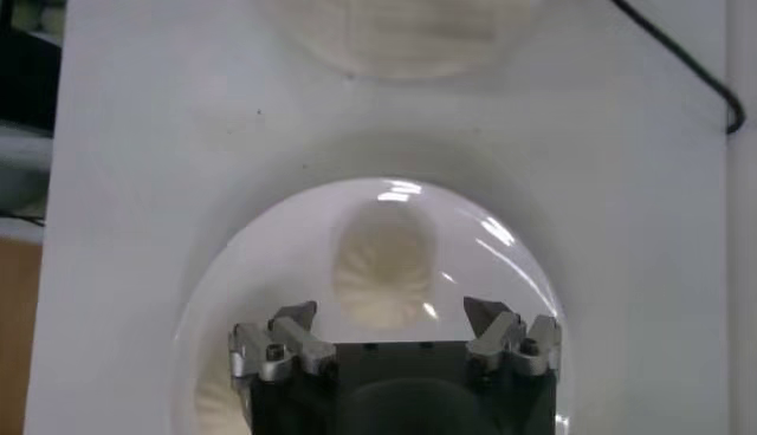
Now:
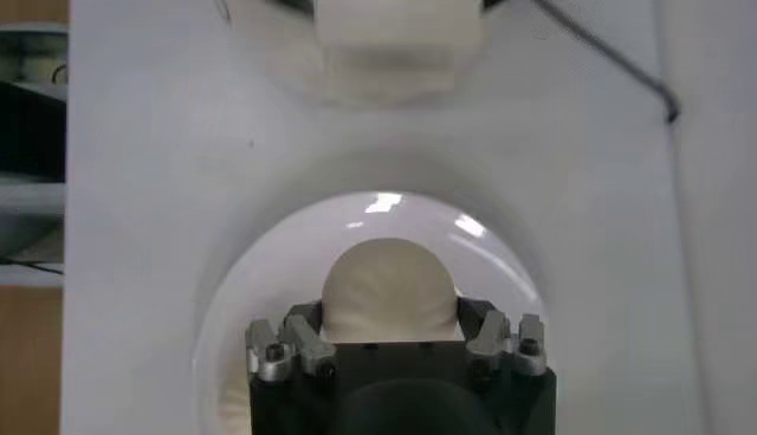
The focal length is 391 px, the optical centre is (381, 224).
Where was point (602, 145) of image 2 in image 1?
[650, 152]
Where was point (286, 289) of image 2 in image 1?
[281, 277]
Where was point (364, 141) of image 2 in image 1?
[384, 121]
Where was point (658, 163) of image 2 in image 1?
[712, 178]
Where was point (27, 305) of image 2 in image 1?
[29, 260]
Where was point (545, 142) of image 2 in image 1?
[587, 142]
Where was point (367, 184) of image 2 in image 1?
[380, 171]
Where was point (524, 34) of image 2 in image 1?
[576, 18]
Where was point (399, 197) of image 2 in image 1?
[417, 187]
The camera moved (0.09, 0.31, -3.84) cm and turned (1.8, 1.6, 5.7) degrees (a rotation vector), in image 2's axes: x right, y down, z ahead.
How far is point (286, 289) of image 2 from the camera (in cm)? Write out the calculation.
Same point in image 1: (281, 277)
Lens distortion: small
Without the rotation = (281, 277) rotated by (-1.8, -1.6, -5.7) degrees = (275, 300)
Parallax in x = 275 − 286 = -11 px
Pixels from centre = 275 − 381 = -106 px
Depth = (focal length × move right − pixels from centre × move ahead) / parallax = (391 × 0.09 − (-106) × (-3.84)) / (-11) = (35.19 − 407.04) / (-11) = -371.85 / (-11) = 33.8 cm
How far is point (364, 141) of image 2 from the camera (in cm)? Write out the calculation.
Same point in image 1: (384, 121)
Lens distortion: small
Without the rotation = (384, 121) rotated by (-1.8, -1.6, -5.7) degrees = (364, 135)
Parallax in y = 135 − 141 = -6 px, too small to triangulate
Depth ≈ 37.8 cm
